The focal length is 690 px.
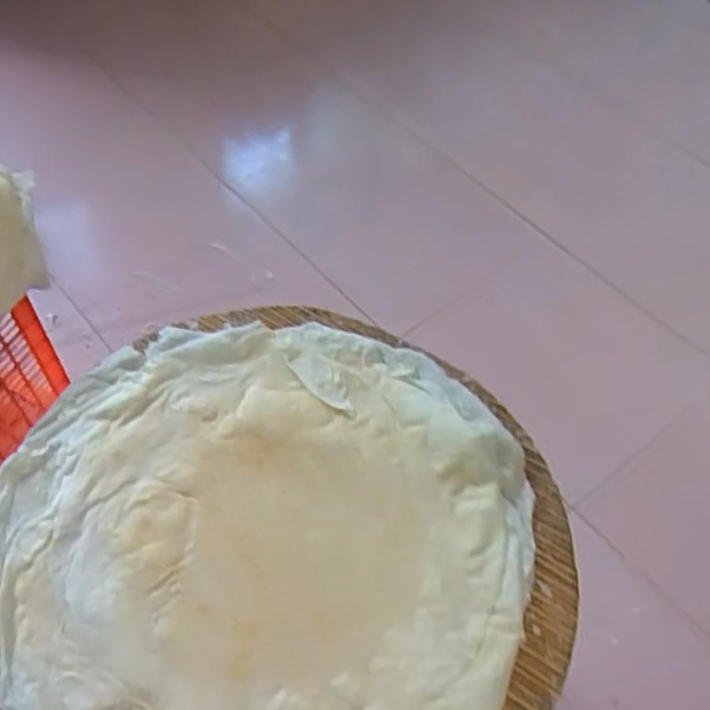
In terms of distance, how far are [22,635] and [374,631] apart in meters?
0.361

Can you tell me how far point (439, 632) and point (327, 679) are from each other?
0.125m

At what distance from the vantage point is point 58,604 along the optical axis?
671 mm

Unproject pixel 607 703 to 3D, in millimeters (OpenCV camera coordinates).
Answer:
(408, 571, 1129)

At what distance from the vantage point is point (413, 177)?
194.1 centimetres

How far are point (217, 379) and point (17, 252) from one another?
1.074ft

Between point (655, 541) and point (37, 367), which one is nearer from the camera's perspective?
point (37, 367)

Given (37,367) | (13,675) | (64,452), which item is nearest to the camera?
(13,675)

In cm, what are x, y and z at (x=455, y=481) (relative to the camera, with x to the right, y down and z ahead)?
(11.2, 14.7, 79.4)

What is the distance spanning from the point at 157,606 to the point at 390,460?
306 millimetres

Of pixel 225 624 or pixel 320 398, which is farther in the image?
pixel 320 398

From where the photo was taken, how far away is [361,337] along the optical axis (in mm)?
906

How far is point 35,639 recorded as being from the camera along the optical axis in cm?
65.0

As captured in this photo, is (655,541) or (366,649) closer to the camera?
(366,649)

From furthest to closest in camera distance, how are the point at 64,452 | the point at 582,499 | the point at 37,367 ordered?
the point at 582,499 > the point at 37,367 > the point at 64,452

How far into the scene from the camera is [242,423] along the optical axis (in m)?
0.808

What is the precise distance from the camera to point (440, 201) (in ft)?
6.077

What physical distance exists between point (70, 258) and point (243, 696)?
124.4 cm

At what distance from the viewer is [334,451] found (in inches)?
31.61

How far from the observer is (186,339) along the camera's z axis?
2.868 ft

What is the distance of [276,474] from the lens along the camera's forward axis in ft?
2.576

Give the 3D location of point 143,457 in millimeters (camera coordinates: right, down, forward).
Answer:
(-247, 120, 776)

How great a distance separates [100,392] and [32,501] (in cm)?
15.9
